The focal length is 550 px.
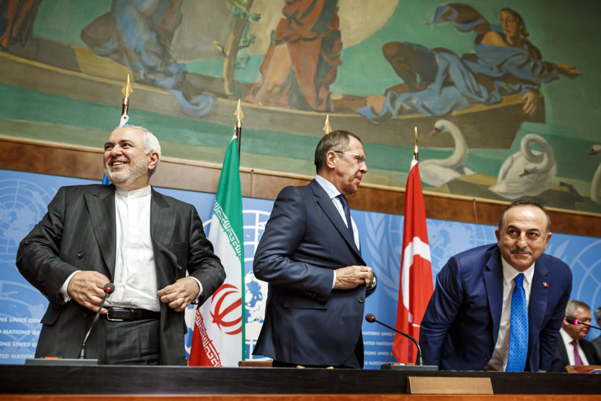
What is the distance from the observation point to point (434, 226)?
18.6ft

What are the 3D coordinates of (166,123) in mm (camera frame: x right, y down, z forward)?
(-1216, -700, 4945)

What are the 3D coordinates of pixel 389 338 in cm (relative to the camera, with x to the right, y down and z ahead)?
(84, 130, 515)

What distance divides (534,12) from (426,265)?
408 centimetres

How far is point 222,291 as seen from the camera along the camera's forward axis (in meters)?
4.02

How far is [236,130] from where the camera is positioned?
456 centimetres

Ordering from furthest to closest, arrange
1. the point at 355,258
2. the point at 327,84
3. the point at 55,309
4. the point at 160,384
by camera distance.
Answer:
1. the point at 327,84
2. the point at 355,258
3. the point at 55,309
4. the point at 160,384

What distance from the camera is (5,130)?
14.3ft

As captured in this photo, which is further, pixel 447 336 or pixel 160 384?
pixel 447 336

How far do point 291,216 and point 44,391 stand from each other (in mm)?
1445

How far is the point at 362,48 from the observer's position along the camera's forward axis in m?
5.98

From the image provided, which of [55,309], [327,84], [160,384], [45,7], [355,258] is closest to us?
[160,384]

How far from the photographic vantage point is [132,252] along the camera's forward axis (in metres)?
2.32

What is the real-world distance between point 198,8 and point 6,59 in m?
1.81

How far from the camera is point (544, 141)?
645 cm

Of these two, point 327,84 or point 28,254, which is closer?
point 28,254

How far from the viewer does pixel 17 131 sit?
4.39m

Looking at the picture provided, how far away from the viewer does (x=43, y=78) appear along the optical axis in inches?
181

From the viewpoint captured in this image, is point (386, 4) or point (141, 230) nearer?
point (141, 230)

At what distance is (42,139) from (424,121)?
12.5 feet

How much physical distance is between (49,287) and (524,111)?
19.3ft

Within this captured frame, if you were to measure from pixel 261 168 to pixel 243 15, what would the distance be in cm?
162

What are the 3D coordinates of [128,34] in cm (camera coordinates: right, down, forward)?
(-158, -152, 501)
